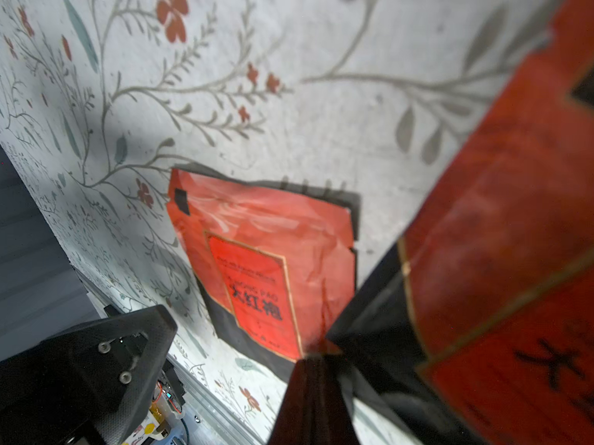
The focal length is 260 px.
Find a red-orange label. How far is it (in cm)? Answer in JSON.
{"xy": [254, 271], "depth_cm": 9.2}
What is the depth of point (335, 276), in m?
0.070
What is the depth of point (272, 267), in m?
0.084
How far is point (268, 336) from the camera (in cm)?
10.5
